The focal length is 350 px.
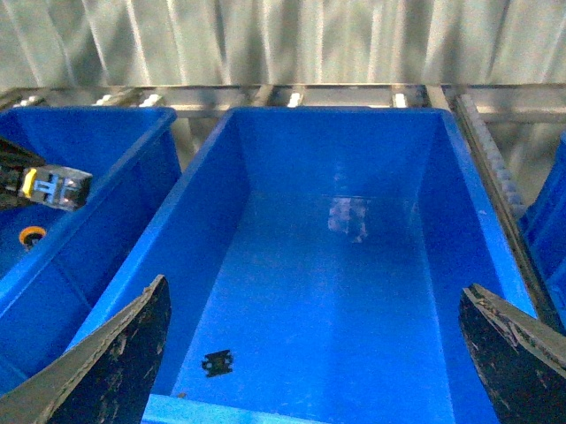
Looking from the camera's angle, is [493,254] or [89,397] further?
[493,254]

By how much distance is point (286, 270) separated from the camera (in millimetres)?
549

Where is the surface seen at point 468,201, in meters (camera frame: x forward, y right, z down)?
(0.405, 0.214, -0.017)

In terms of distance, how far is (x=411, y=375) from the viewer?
40.6cm

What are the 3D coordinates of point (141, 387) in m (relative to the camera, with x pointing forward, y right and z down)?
(0.085, -0.035, 0.042)

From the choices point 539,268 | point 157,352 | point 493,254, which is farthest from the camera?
point 539,268

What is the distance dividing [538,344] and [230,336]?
0.427 meters

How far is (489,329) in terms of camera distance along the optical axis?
0.086m

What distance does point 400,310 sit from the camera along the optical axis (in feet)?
1.573

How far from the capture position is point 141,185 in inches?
21.33

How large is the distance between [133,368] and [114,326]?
0.012 meters

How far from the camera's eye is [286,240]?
60.5 cm

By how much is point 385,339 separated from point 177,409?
0.291 metres

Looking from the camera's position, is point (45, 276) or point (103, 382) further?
point (45, 276)

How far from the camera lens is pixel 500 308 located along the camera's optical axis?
83 millimetres

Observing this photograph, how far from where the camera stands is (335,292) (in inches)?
20.02

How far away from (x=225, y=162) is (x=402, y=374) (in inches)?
15.85
